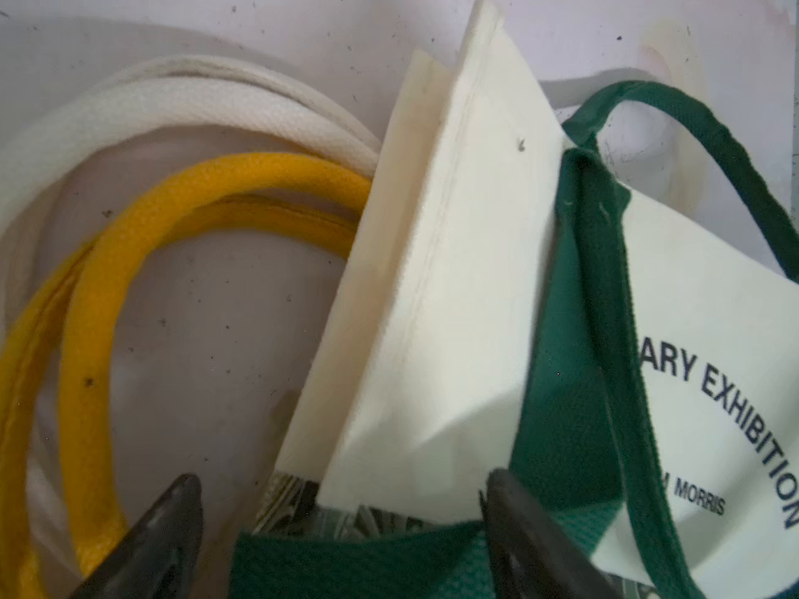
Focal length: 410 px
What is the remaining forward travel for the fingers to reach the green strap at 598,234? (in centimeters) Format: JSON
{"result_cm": 6.8}
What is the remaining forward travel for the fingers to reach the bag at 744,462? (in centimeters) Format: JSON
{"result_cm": 6.9}
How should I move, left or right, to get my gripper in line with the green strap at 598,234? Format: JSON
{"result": "right"}
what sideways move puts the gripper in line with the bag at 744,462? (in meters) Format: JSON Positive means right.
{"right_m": 0.186}
